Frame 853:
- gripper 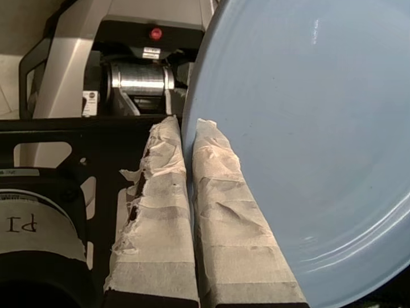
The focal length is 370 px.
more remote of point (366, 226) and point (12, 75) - point (12, 75)
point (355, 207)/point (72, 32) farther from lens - point (72, 32)
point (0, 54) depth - 90 cm
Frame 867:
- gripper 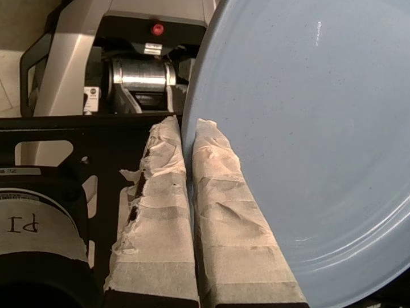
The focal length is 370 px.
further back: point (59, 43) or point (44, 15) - point (44, 15)
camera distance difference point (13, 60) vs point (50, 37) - 17 cm
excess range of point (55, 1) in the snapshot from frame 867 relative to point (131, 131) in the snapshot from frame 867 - 68 cm
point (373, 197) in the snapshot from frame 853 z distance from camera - 22 cm
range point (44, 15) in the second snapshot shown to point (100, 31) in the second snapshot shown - 26 cm
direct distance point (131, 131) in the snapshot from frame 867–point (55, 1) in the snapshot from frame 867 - 85 cm
